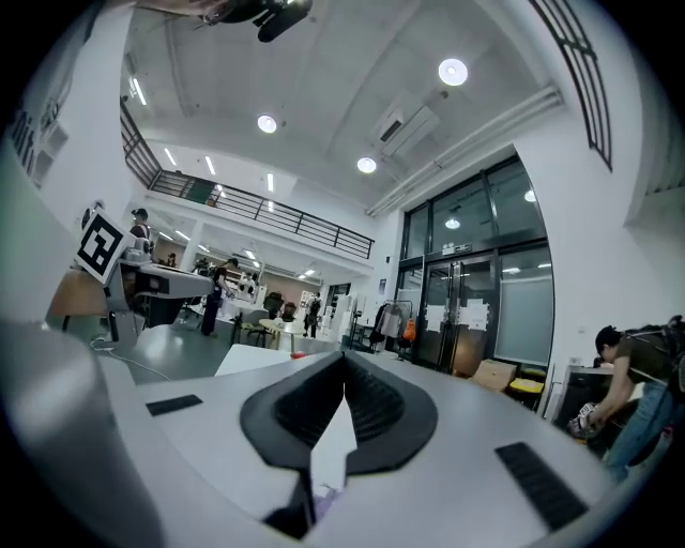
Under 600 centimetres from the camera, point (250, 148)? yes
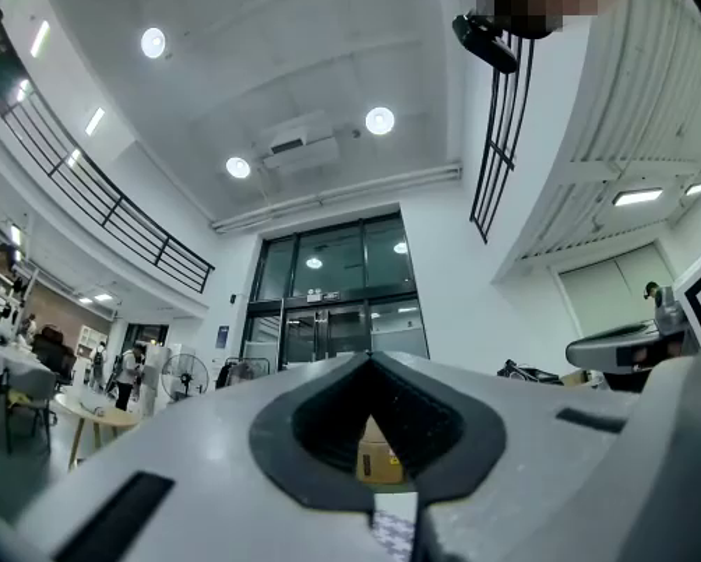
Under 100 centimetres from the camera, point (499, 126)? no
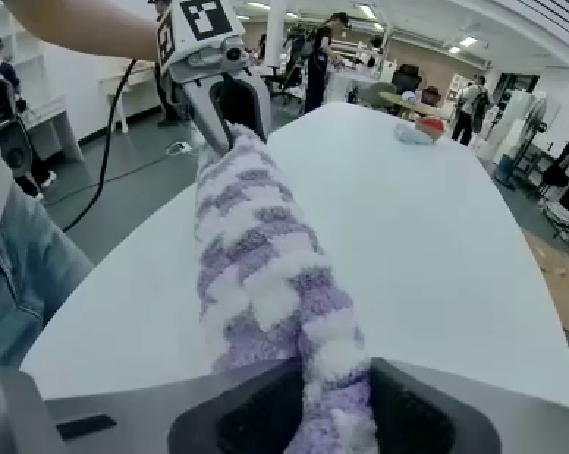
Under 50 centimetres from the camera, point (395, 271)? yes
